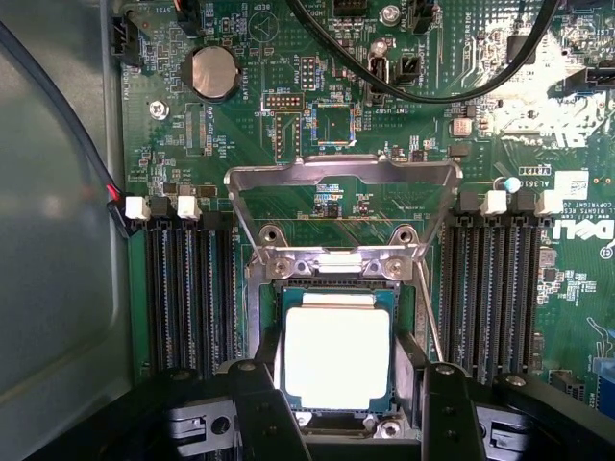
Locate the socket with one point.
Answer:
(336,266)

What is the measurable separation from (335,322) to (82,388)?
9.8cm

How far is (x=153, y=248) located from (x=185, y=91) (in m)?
0.067

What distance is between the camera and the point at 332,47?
0.417 ft

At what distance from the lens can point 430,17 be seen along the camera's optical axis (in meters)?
0.139

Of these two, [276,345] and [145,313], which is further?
[145,313]

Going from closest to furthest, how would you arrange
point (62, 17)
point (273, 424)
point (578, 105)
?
point (273, 424), point (62, 17), point (578, 105)

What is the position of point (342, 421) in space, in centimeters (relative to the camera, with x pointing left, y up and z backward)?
(-1.5, -8.0, -16.1)

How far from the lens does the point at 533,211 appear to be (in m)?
0.139

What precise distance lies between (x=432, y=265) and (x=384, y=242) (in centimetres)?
2.2

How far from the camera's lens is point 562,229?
0.154 m

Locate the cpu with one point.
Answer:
(336,358)

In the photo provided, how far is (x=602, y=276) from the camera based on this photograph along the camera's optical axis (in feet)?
0.507

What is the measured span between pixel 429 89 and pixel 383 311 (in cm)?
9.0

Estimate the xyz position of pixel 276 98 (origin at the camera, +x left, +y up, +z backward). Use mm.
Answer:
(13, 56, -155)

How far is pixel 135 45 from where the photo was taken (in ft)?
0.499

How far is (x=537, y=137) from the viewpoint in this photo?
0.151 meters

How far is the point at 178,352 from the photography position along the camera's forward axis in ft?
0.543

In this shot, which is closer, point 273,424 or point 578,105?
point 273,424
